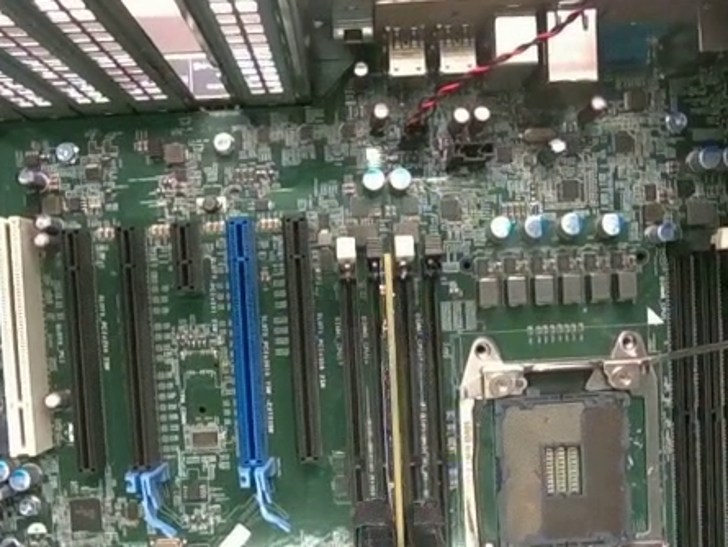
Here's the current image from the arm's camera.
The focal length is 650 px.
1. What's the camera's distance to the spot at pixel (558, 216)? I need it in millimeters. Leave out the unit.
246
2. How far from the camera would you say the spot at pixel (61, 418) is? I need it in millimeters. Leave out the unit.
241
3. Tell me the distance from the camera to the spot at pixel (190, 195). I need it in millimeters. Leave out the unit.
245
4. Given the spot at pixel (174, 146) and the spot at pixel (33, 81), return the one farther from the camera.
spot at pixel (174, 146)
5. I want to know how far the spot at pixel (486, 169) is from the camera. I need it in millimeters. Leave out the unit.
247
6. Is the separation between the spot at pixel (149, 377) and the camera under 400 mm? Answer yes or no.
yes
